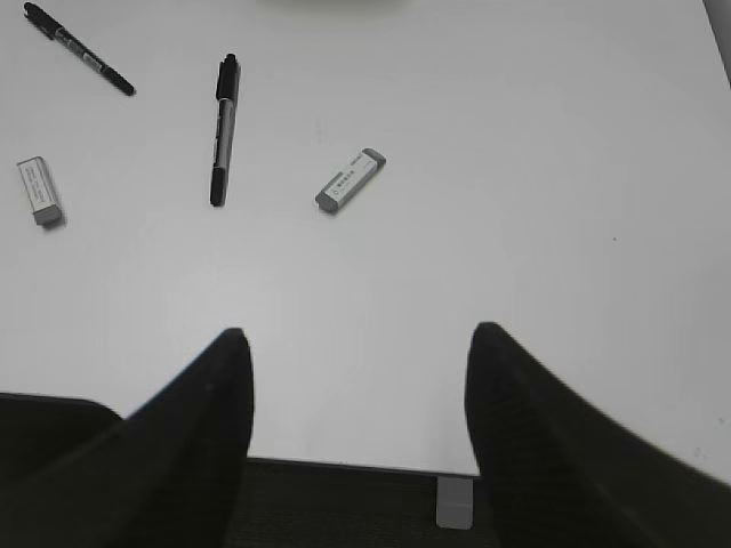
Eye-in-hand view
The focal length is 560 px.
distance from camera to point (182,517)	7.8 cm
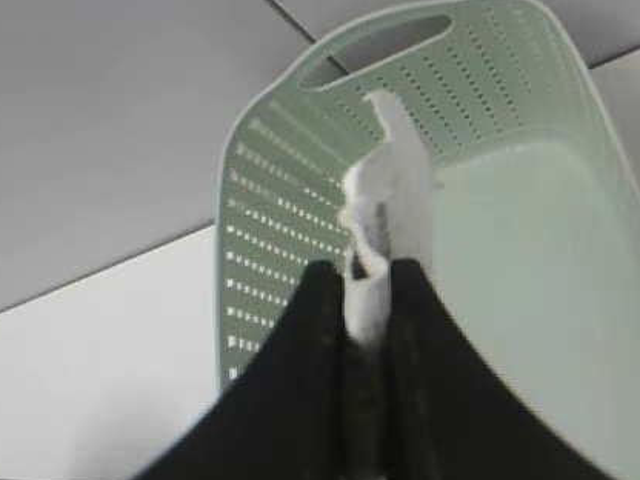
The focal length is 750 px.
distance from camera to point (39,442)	43.7 cm
